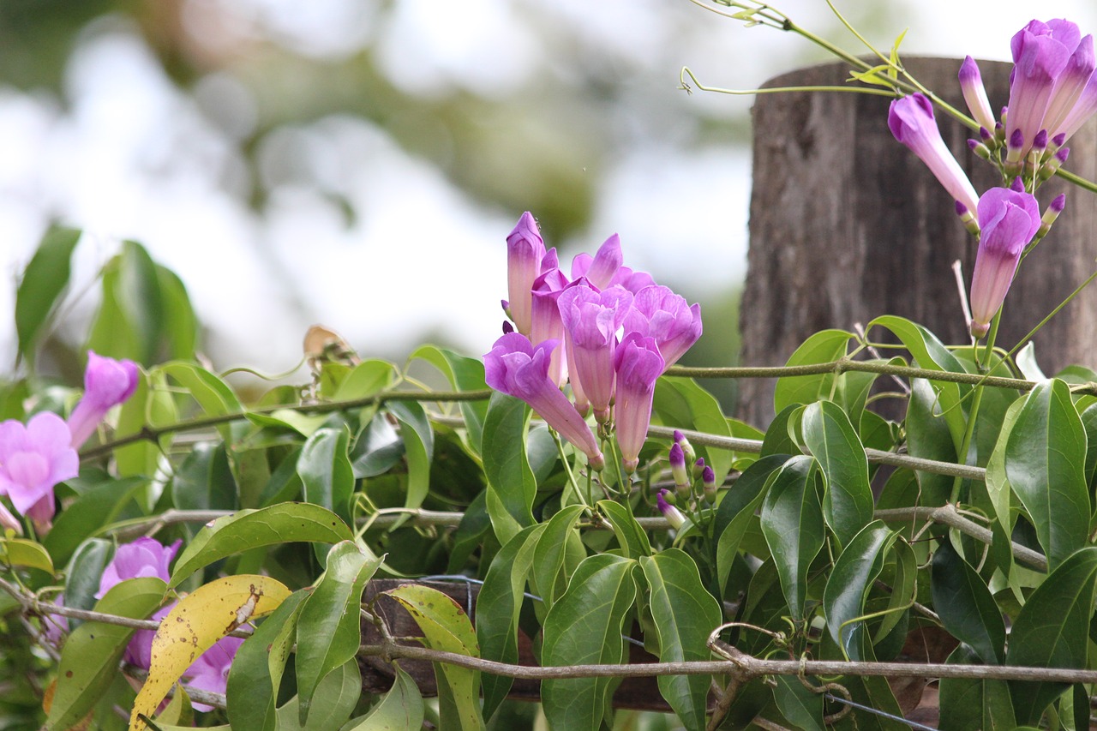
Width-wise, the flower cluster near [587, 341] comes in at 101 millimeters.
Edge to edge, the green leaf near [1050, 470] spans 36 millimeters.
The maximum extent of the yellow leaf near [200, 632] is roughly 100 millimeters.
